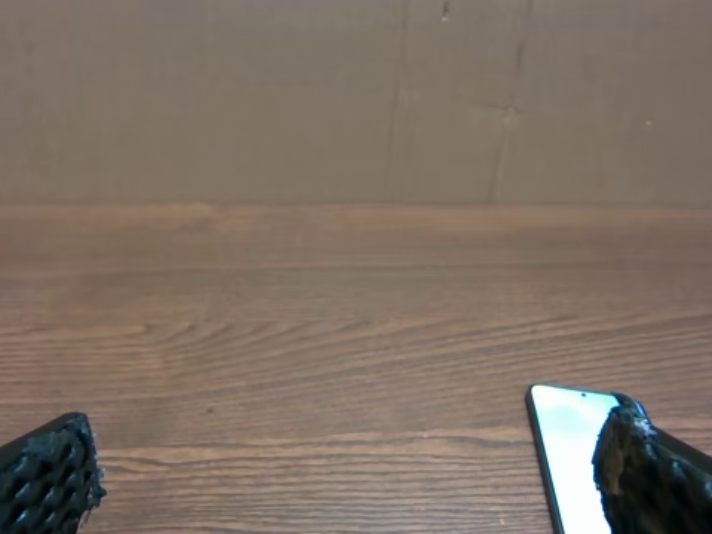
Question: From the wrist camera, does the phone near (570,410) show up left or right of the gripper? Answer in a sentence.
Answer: In this image, the phone near (570,410) sits on the gripper's right.

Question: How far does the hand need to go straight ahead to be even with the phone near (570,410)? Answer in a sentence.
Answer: Along the tool axis, the phone near (570,410) sits beyond the tool tip by 177 mm.

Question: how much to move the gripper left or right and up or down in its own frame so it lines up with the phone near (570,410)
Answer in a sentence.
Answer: To center the phone near (570,410) on the tool axis, the gripper moves 161 mm to the right and 155 mm down.

